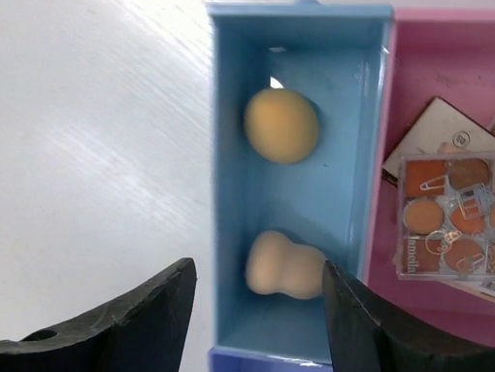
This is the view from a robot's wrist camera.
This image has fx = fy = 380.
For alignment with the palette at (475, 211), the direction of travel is right.
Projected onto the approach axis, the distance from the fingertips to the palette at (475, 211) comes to 4.3 centimeters.
